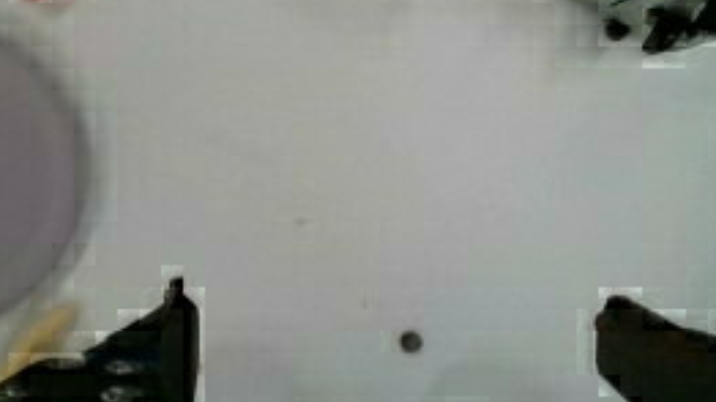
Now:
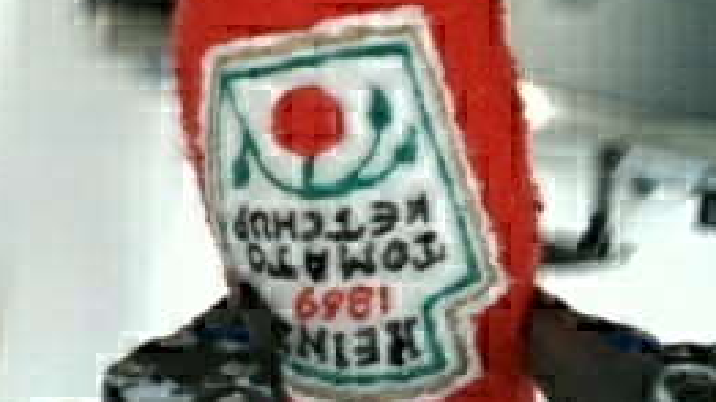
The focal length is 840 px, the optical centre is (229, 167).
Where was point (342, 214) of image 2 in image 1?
out of view
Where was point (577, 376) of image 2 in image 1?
on the gripper
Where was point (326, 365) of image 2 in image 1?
out of view
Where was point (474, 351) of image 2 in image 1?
out of view
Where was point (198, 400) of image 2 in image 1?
on the gripper
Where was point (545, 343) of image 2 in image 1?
moved
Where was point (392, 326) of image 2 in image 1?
out of view
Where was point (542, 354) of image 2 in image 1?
moved
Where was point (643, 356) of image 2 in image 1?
on the gripper
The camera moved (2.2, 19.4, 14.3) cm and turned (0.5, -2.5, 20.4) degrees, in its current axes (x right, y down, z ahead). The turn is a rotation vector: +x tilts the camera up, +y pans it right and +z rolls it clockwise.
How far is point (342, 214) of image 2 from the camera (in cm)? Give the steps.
Same point in image 1: out of view, so can't triangulate
Depth ≈ 13.6 cm
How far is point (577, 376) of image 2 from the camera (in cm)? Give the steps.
Same point in image 1: it moves with the camera, so can't triangulate
Depth ≈ 14.5 cm
